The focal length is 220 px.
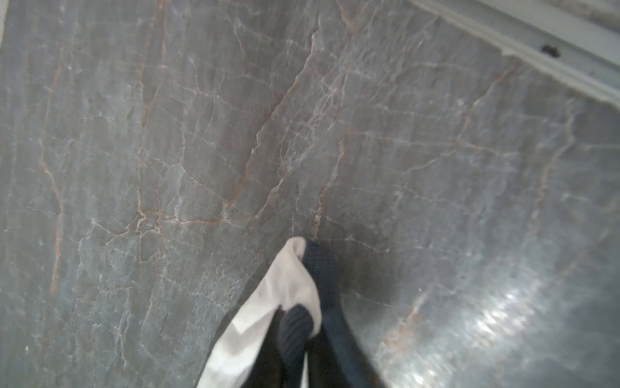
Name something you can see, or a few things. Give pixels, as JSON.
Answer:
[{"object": "strap", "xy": [288, 285]}]

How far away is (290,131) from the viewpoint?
0.349 ft

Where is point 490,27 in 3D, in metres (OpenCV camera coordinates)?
(0.071, -0.057, 0.079)

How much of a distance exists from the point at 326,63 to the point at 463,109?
2.29 inches

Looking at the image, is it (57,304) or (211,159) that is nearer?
(211,159)

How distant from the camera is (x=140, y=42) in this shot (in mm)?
136

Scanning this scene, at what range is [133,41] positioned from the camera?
0.454 ft

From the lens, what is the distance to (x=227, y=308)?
12.6 centimetres

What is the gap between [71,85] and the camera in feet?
0.53

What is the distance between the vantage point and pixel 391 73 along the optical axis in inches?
3.53

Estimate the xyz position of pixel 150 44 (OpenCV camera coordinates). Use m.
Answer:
(-0.090, -0.087, 0.133)

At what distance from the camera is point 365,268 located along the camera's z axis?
0.322 ft

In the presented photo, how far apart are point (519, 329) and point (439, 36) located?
107mm

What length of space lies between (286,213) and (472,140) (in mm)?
82

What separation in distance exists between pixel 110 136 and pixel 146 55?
0.06 meters

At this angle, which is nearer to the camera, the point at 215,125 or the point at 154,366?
the point at 215,125

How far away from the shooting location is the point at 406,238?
92mm

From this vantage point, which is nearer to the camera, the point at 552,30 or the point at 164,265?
the point at 552,30
